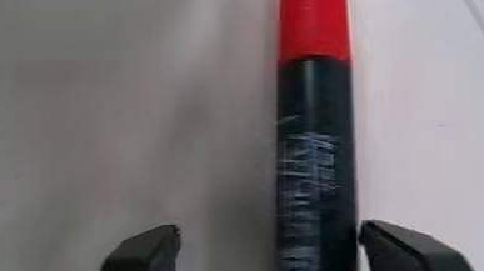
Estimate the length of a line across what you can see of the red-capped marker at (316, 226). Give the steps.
Actual size ≈ 1.6 cm
Endpoints: (278, 227), (356, 225)
Size in pixels = sqrt((356 - 278)^2 + (227 - 225)^2) = 78 px
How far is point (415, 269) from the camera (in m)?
0.07
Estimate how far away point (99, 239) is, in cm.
9.8
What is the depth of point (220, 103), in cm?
11.3
